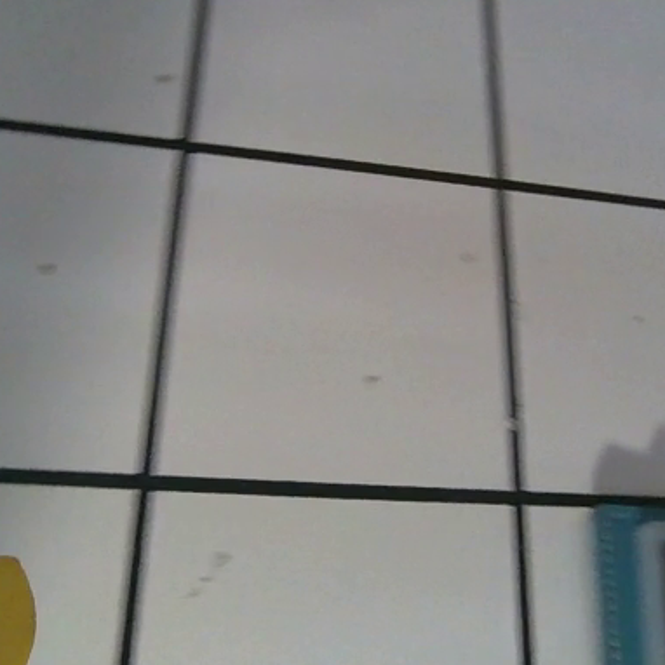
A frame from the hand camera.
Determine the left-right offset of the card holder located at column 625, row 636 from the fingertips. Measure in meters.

0.068 right

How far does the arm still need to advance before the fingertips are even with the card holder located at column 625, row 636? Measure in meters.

0.059

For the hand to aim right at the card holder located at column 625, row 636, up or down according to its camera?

down

